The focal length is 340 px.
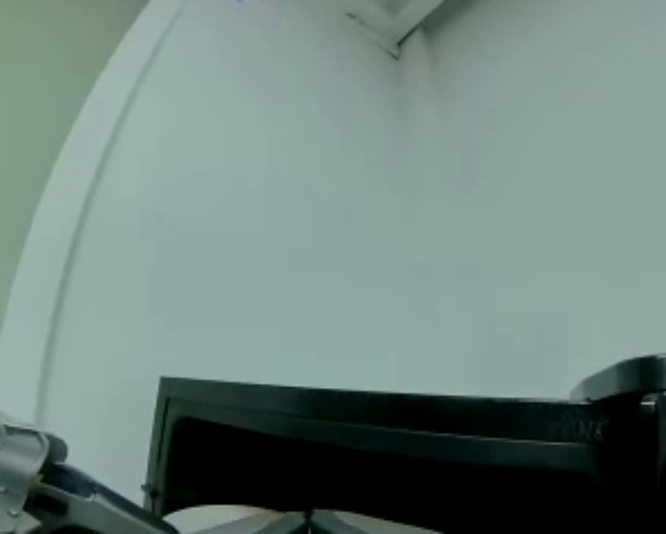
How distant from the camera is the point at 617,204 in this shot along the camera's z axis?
70.1 cm

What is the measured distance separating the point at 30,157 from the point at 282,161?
31.35 inches

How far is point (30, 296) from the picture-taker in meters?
0.55

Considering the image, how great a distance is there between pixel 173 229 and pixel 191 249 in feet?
0.21

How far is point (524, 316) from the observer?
0.82 metres

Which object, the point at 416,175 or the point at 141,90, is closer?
the point at 141,90

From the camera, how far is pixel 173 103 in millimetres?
868

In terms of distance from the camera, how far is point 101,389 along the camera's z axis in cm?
56.6

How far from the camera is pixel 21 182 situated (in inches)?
32.59

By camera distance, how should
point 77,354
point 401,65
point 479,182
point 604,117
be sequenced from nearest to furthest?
point 77,354
point 604,117
point 479,182
point 401,65

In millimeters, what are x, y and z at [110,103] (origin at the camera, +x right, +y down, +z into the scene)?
(-552, -444, 771)

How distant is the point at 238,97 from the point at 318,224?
459 mm

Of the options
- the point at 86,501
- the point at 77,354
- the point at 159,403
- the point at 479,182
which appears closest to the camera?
the point at 86,501

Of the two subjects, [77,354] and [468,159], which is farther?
[468,159]

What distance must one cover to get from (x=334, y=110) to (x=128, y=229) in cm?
80.4

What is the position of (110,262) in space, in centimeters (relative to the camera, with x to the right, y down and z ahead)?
(-47.6, -2.9, 66.1)

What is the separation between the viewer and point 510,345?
32.43 inches

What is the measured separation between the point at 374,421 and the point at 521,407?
0.08 m

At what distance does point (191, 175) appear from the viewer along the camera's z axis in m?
0.83

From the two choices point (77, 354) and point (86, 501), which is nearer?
point (86, 501)

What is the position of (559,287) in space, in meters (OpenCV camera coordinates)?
(0.565, 0.027, 0.770)

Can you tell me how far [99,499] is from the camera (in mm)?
139

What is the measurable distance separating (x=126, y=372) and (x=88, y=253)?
0.882 feet
